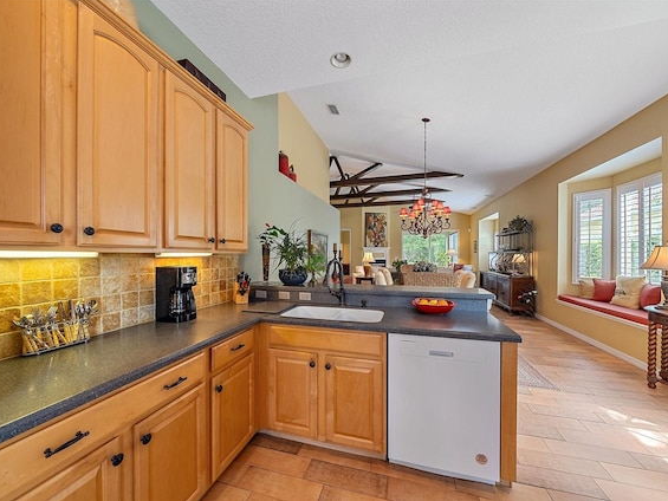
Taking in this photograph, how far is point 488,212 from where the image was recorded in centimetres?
887

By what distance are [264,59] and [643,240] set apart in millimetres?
5196

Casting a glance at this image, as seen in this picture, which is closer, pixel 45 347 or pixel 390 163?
pixel 45 347

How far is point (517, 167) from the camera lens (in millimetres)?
5344

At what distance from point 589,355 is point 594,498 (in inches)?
112

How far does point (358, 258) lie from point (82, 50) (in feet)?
33.5

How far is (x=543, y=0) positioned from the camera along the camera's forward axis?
160 cm

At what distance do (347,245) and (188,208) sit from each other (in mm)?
9555

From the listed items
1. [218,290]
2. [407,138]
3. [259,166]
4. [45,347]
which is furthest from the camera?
[407,138]

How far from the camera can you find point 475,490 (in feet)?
5.36

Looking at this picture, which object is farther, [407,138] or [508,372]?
[407,138]

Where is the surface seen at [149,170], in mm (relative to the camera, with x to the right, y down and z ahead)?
(-892, -386, 1397)

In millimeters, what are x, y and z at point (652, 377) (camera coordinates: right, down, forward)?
(3042, 1216, 2846)

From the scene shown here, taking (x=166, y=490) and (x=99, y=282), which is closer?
(x=166, y=490)

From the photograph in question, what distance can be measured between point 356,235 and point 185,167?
9.62m

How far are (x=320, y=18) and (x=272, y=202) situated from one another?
1829 millimetres

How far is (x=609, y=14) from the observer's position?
5.52 ft

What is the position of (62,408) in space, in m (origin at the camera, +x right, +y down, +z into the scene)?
(-0.79, 0.46, 0.83)

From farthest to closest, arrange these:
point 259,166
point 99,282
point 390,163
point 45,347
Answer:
point 390,163 → point 259,166 → point 99,282 → point 45,347

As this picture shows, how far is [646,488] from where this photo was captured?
5.46ft

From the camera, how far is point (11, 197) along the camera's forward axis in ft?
2.96

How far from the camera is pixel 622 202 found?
14.4ft

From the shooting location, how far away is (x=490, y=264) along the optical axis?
29.3ft
